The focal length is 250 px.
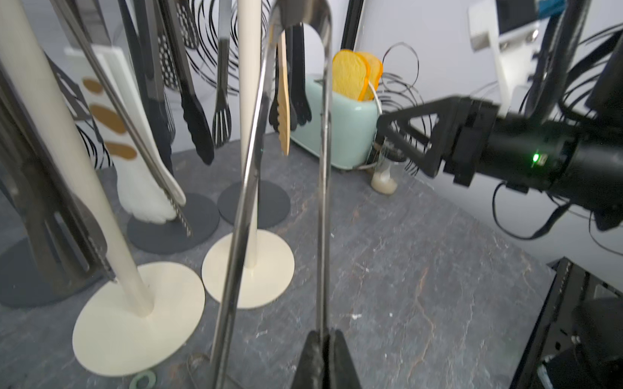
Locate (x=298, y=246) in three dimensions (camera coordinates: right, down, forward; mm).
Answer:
(-22, 87, 451)

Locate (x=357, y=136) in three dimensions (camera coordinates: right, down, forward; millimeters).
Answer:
(109, -126, 583)

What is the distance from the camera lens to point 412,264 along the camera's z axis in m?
0.453

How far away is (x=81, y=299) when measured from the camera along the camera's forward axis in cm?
33.7

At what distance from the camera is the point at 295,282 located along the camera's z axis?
15.57 inches

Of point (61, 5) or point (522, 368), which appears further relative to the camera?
point (522, 368)

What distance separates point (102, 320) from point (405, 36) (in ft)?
2.648

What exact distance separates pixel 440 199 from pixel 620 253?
1.075 feet

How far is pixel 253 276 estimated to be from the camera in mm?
389

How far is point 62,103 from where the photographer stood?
0.578ft

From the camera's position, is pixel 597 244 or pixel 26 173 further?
pixel 597 244

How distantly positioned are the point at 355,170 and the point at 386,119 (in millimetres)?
416

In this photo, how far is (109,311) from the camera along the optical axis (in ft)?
1.072

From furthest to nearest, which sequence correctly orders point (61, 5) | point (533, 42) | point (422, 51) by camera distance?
1. point (422, 51)
2. point (533, 42)
3. point (61, 5)

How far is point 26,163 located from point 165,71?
0.589ft

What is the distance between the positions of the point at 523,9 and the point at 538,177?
122 mm

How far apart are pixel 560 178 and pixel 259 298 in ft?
1.165

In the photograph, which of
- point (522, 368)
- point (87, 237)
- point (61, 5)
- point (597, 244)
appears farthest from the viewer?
point (597, 244)

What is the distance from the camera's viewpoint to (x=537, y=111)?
0.177 m

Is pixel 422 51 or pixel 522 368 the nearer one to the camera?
pixel 522 368

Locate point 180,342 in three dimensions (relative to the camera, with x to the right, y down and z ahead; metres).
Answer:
(-0.157, 0.168, 0.309)

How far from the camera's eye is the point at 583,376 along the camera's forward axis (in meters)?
0.277

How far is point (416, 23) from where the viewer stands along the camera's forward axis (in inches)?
24.58
